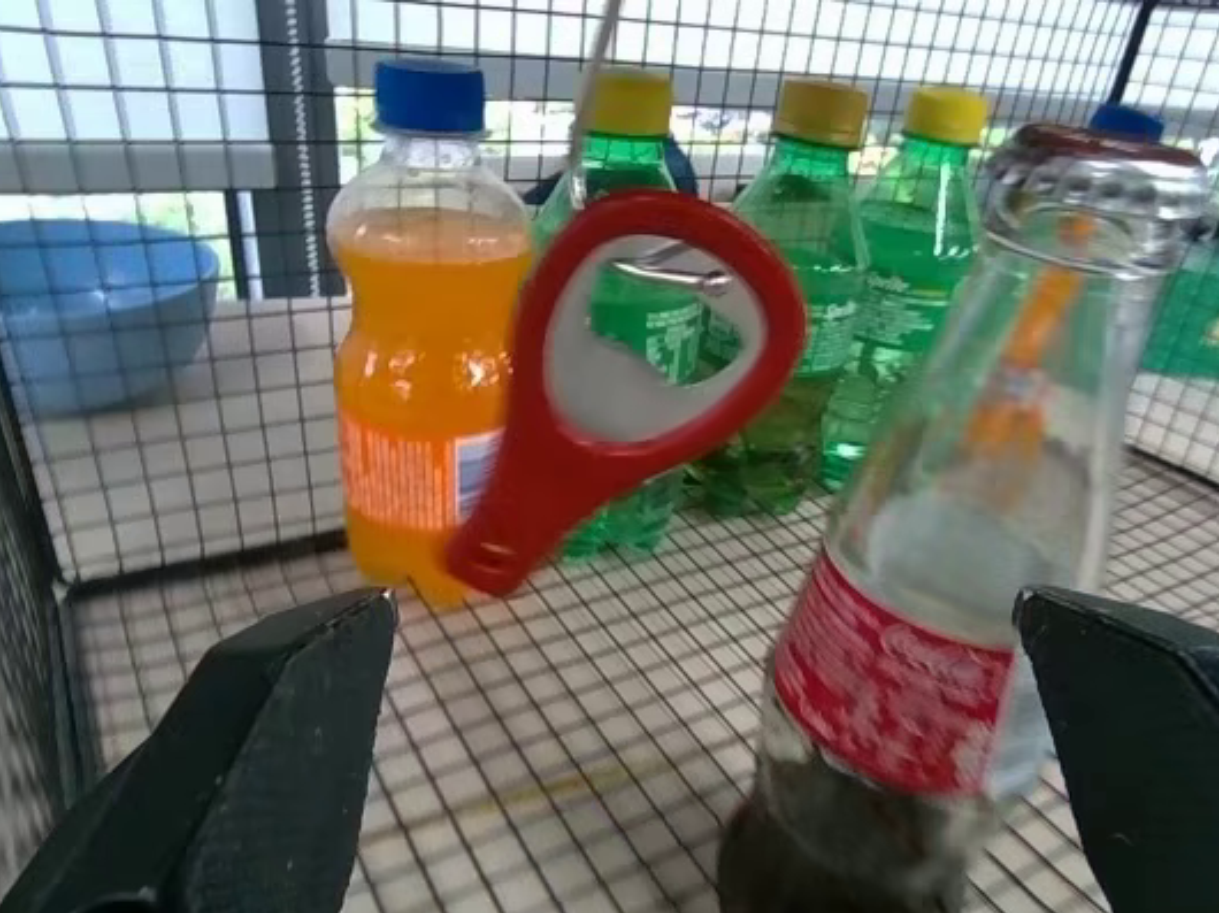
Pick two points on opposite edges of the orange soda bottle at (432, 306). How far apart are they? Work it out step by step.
Actual size ~ 16.2 cm
Endpoints: (420, 60), (447, 604)
Size in pixels = sqrt((447 - 420)**2 + (604 - 60)**2) = 545 px
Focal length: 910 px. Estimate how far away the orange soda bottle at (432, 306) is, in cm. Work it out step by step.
Depth = focal length * actual size / size in pixels = 910 * 16.2 / 545 = 27.0 cm
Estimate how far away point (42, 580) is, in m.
0.273
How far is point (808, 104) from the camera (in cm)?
30.3
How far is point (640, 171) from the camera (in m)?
0.279
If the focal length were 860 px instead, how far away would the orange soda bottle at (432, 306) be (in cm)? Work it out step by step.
Depth = focal length * actual size / size in pixels = 860 * 16.2 / 545 = 25.6 cm
